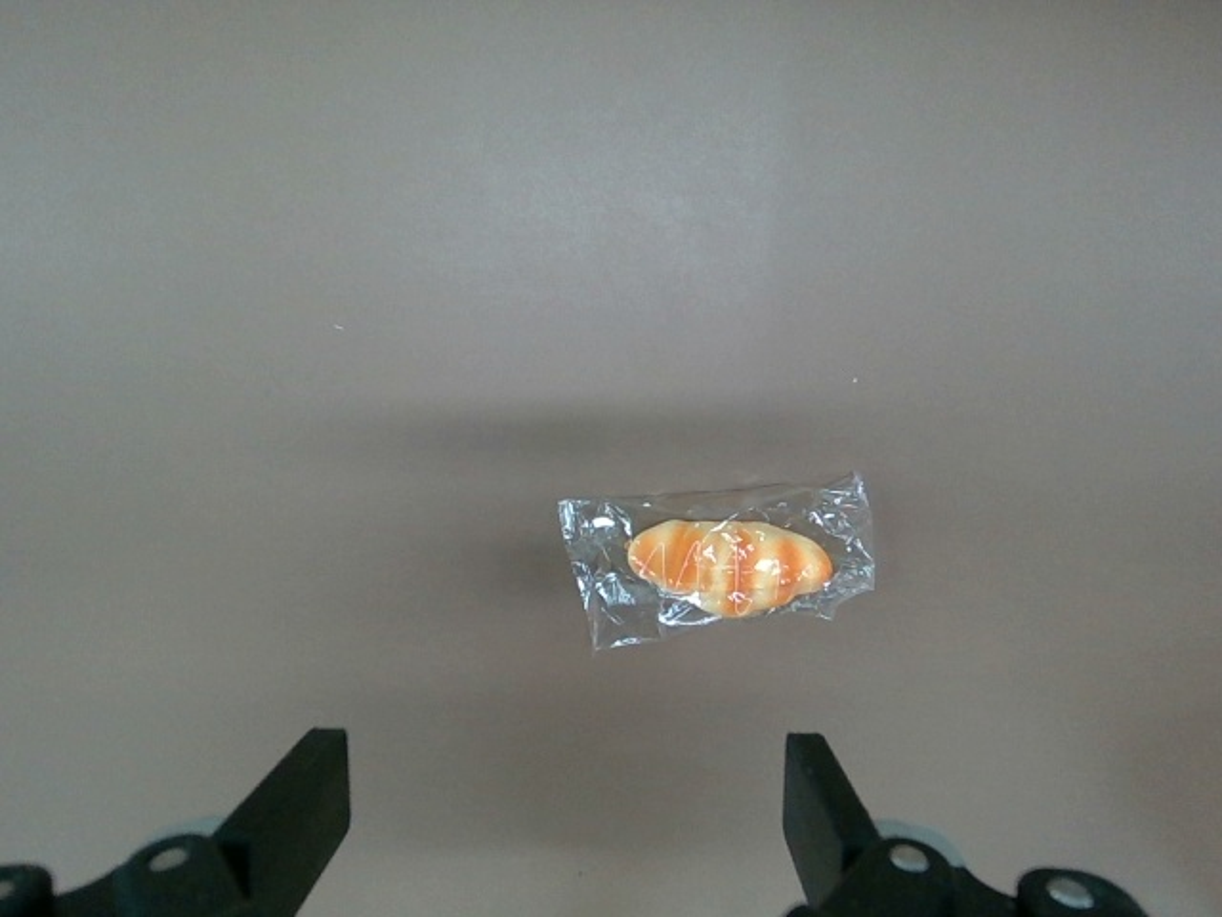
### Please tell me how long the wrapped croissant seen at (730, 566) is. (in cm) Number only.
20.2

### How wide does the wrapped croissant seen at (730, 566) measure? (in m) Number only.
0.081

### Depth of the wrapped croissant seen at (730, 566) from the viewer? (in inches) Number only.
18.5

